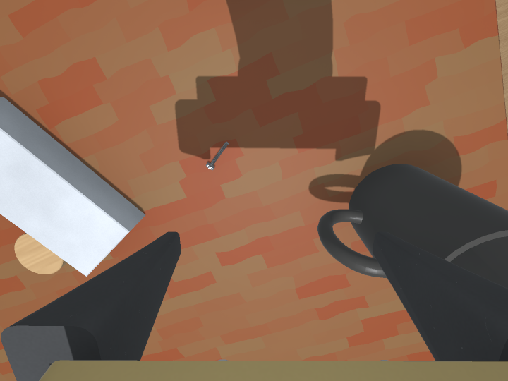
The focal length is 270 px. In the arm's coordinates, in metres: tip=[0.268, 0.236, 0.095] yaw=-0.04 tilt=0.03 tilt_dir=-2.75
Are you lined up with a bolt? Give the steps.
Bolt: at (216, 156)
Spot straight below the gripper: (271, 179)
Error right in the picture ~ -0.043 m
Error up in the picture ~ 0.020 m
Picture right, in the arm's axes = (cos(yaw), sin(yaw)) = (cos(-0.04), sin(-0.04)) = (0.999, -0.040)
Picture up, in the arm's axes = (-sin(yaw), cos(yaw)) = (0.040, 0.999)
Move = error right * picture right + error up * picture up = -0.043 * (0.999, -0.040) + 0.020 * (0.040, 0.999) = (-0.042, 0.022) m
Goal = tip + move = (0.268, 0.236) + (-0.042, 0.022) = (0.226, 0.258) m
Distance to move = sqrt((-0.042)**2 + 0.022**2) = 0.047 m
Lined up (within 0.02 m)? 0.047 >= 0.02, so no
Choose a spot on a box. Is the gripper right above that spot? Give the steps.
Box: at (58, 195)
Spot straight below the gripper: (271, 179)
Error right in the picture ~ -0.157 m
Error up in the picture ~ -0.003 m
Picture right, in the arm's axes = (cos(yaw), sin(yaw)) = (cos(-0.04), sin(-0.04)) = (0.999, -0.040)
Picture up, in the arm's axes = (-sin(yaw), cos(yaw)) = (0.040, 0.999)
Move = error right * picture right + error up * picture up = -0.157 * (0.999, -0.040) + (-0.003) * (0.040, 0.999) = (-0.157, 0.003) m
Goal = tip + move = (0.268, 0.236) + (-0.157, 0.003) = (0.111, 0.239) m
Distance to move = sqrt((-0.157)**2 + 0.003**2) = 0.157 m
Lined up (within 0.02 m)? 0.157 >= 0.02, so no
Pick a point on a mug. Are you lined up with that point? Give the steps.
Mug: at (421, 222)
Spot straight below the gripper: (271, 179)
Error right in the picture ~ 0.077 m
Error up in the picture ~ 0.003 m
Picture right, in the arm's axes = (cos(yaw), sin(yaw)) = (cos(-0.04), sin(-0.04)) = (0.999, -0.040)
Picture up, in the arm's axes = (-sin(yaw), cos(yaw)) = (0.040, 0.999)
Move = error right * picture right + error up * picture up = 0.077 * (0.999, -0.040) + 0.003 * (0.040, 0.999) = (0.077, 0.000) m
Goal = tip + move = (0.268, 0.236) + (0.077, 0.000) = (0.345, 0.236) m
Distance to move = sqrt(0.077**2 + 0.000**2) = 0.077 m
Lined up (within 0.02 m)? 0.077 >= 0.02, so no
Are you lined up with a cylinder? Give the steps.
Cylinder: at (37, 256)
Spot straight below the gripper: (271, 179)
Error right in the picture ~ -0.198 m
Error up in the picture ~ -0.064 m
Picture right, in the arm's axes = (cos(yaw), sin(yaw)) = (cos(-0.04), sin(-0.04)) = (0.999, -0.040)
Picture up, in the arm's axes = (-sin(yaw), cos(yaw)) = (0.040, 0.999)
Move = error right * picture right + error up * picture up = -0.198 * (0.999, -0.040) + (-0.064) * (0.040, 0.999) = (-0.200, -0.056) m
Goal = tip + move = (0.268, 0.236) + (-0.200, -0.056) = (0.068, 0.180) m
Distance to move = sqrt((-0.200)**2 + (-0.056)**2) = 0.208 m
Lined up (within 0.02 m)? 0.208 >= 0.02, so no
